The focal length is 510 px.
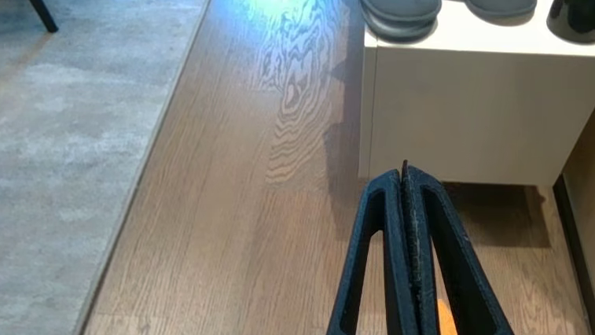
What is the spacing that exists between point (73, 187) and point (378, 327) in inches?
27.71

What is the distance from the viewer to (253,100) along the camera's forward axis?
4.231 ft

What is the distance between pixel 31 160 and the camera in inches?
46.56

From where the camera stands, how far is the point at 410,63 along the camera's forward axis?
759mm

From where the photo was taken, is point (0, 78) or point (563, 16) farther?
point (0, 78)

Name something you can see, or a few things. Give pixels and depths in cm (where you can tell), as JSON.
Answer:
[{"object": "floor", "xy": [233, 276], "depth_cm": 95.8}, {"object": "cloth", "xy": [446, 322]}]

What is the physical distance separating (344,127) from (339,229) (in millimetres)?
293

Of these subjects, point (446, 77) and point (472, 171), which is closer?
point (446, 77)

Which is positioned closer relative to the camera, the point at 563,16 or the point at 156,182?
the point at 563,16

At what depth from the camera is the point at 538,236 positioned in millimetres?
980

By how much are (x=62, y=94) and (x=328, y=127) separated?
66.5 cm

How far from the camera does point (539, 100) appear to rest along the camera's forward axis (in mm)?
785

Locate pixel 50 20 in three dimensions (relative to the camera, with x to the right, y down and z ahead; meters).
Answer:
(-0.673, -0.402, 1.497)

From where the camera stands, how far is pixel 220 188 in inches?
43.48

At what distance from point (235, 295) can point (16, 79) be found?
2.856ft

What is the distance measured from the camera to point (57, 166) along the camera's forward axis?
45.96 inches

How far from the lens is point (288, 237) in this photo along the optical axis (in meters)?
1.009

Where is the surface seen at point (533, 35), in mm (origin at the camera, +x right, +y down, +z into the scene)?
(365, -206, 755)
